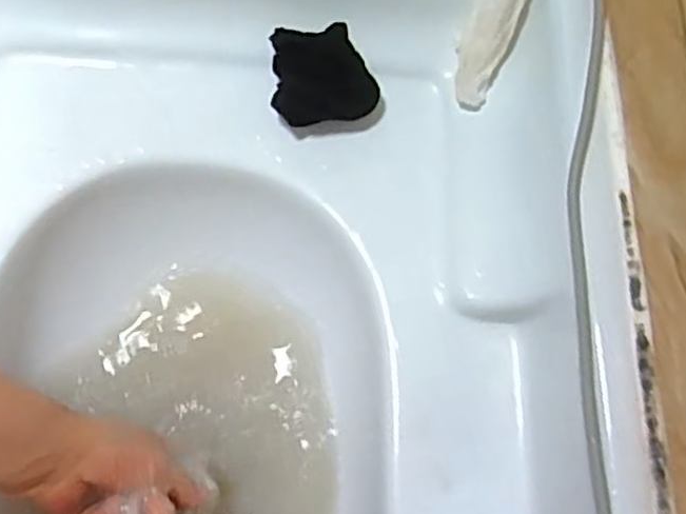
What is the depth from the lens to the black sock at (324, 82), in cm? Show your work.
Edge pixels: (270, 101), (380, 100)
True span across the view ≈ 7.8 cm
Apparent span = √((380 − 270)² + (101 − 100)²) = 110 px
Focal length ≈ 720 px
Depth = focal length × true span ÷ apparent span = 720 × 7.8 ÷ 110 = 51.1 cm
